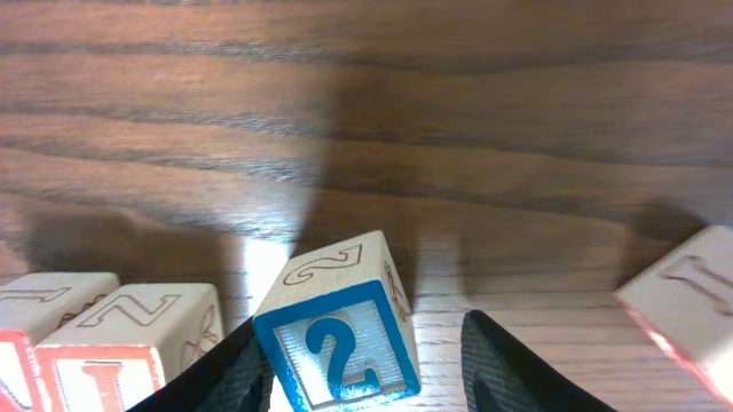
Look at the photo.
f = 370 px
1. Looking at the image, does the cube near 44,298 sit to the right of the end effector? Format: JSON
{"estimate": false}
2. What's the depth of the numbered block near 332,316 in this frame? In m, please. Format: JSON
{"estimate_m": 0.08}
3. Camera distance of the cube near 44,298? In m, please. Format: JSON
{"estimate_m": 0.10}
